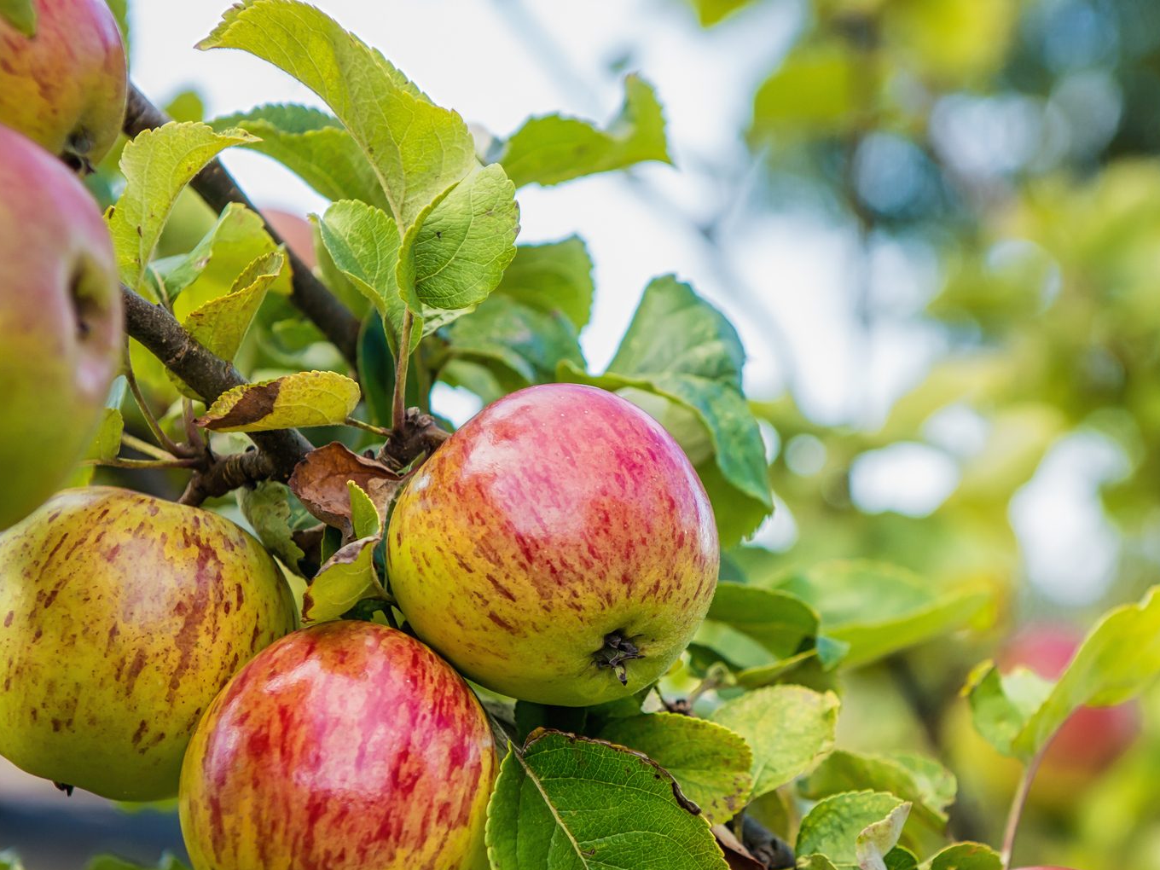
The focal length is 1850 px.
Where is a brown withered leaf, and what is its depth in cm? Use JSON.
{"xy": [335, 482], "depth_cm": 39.3}
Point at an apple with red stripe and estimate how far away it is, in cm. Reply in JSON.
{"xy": [341, 795], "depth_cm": 35.7}
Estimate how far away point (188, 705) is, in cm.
38.2
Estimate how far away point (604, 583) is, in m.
0.364
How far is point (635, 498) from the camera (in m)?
0.368
